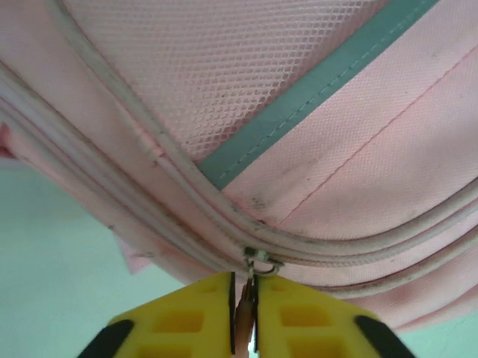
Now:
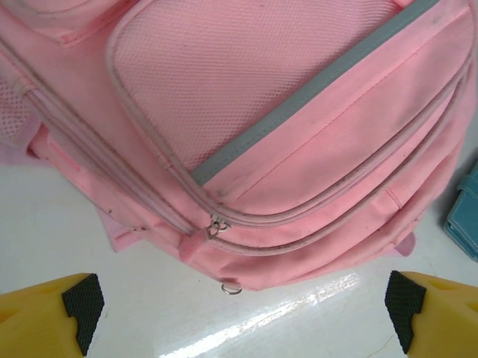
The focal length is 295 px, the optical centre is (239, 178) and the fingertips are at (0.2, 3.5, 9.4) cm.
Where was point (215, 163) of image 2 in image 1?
[245, 146]
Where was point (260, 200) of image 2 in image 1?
[338, 211]
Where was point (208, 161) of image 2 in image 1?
[232, 142]
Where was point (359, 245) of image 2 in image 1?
out of view
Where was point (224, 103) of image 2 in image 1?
[257, 32]
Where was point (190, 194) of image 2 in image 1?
[200, 206]
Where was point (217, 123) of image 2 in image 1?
[246, 70]
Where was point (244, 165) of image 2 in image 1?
[301, 146]
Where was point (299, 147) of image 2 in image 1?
[407, 106]
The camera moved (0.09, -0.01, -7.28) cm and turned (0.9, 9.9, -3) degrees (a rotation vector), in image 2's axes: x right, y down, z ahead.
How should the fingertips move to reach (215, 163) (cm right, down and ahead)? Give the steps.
Match in image 1: (245, 146)
Lens distortion: small
Without the rotation = (245, 146) rotated by (-0.9, -9.9, 3) degrees = (195, 149)
Parallax in x = 195 - 215 = -20 px
Pixels from centre = 195 - 239 = -44 px
Depth = (focal length · move right - pixels from centre · move ahead) / parallax = (295 · 0.09 - (-44) · (-7.28)) / (-20) = (26.55 - 320.32) / (-20) = -293.77 / (-20) = 14.7 cm
Right of the camera = (x - centre x) · depth / focal length = (215 - 239) · 14.7 / 295 = -1.2 cm
Down from the camera = (y - centre y) · depth / focal length = (163 - 178) · 14.7 / 295 = -0.7 cm
From the fingertips = (right, down, depth) - fingertips = (-1.2, -0.7, 14.7) - (0.2, 3.5, 9.4) = (-1.4, -4.2, 5.3) cm
Would closing now pinch that exact spot? no
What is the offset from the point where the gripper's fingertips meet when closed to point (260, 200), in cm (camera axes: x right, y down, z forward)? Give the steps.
Match in image 1: (338, 211)
Lens distortion: small
Without the rotation = (338, 211) rotated by (-0.9, -9.9, 3) degrees = (282, 218)
Parallax in x = 282 - 260 = 22 px
Pixels from centre = 282 - 239 = 43 px
Depth = (focal length · move right - pixels from centre · move ahead) / parallax = (295 · 0.09 - 43 · (-7.28)) / 22 = (26.55 - (-313.04)) / 22 = 339.59 / 22 = 15.4 cm
Right of the camera = (x - centre x) · depth / focal length = (260 - 239) · 15.4 / 295 = 1.1 cm
Down from the camera = (y - centre y) · depth / focal length = (200 - 178) · 15.4 / 295 = 1.1 cm
From the fingertips = (right, down, depth) - fingertips = (1.1, 1.1, 15.4) - (0.2, 3.5, 9.4) = (0.9, -2.4, 6.0) cm
Would closing now pinch that exact spot? no
